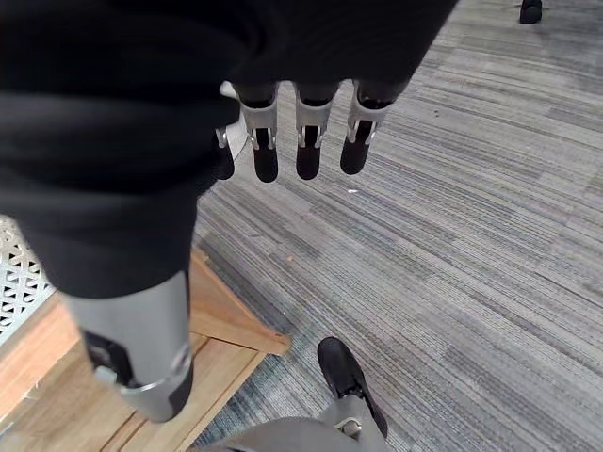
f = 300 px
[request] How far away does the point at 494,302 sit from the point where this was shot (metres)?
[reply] 0.556 metres
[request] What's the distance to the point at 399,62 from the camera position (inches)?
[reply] 2.7 inches
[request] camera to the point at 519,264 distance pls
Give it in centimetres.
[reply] 57.0 centimetres
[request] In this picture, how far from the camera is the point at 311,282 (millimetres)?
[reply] 701 millimetres
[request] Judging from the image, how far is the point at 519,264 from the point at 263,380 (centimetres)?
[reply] 56.0 centimetres
